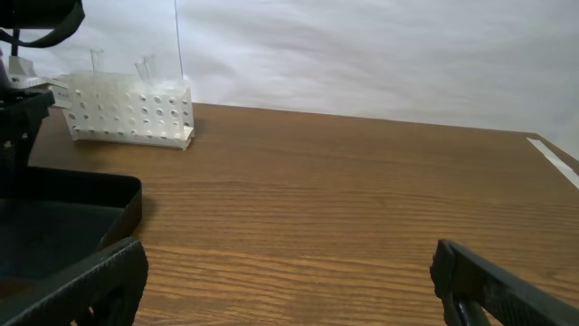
1. Tool tip moves 0.6 metres along its heading. Still short of the rack at (131, 111) afterwards?
A. Yes
B. No
B
2. Is the rack at (131, 111) on the left or right of the gripper as seen in the photo?
A. right
B. left
B
3. How far forward is the tray at (63, 227), measured from the fingertips along where the gripper points?
A. 0.17 metres
B. 0.08 metres
C. 0.33 metres
A
